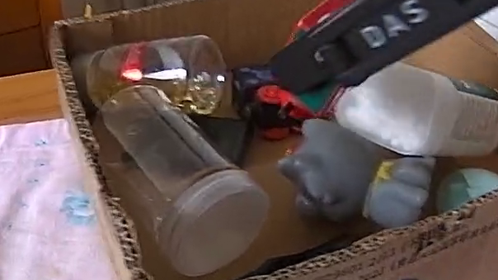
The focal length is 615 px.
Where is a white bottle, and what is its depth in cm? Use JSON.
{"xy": [424, 113], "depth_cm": 28.7}
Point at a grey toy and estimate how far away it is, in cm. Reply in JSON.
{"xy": [341, 174], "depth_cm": 28.6}
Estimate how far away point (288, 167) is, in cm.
29.1
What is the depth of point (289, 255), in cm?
29.3
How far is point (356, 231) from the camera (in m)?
0.301
